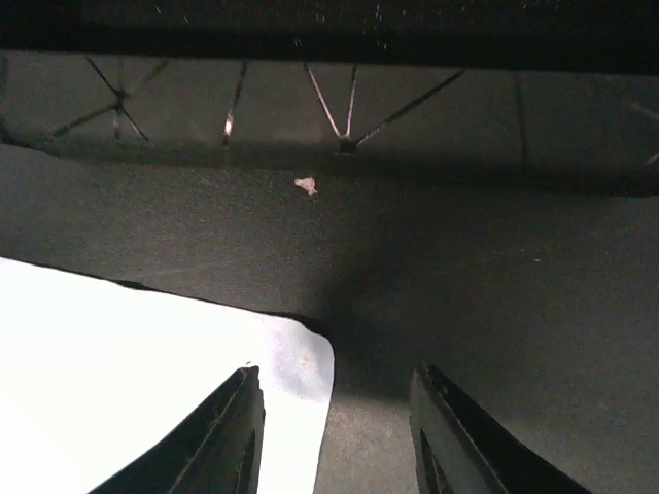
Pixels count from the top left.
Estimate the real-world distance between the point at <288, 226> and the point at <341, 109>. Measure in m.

0.043 metres

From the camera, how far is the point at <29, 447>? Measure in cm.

13.2 centimetres

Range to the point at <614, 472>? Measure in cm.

11.3 centimetres

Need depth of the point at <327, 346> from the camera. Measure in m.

0.118 metres

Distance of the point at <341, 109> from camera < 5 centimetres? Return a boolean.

false

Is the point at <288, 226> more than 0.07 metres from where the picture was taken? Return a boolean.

true

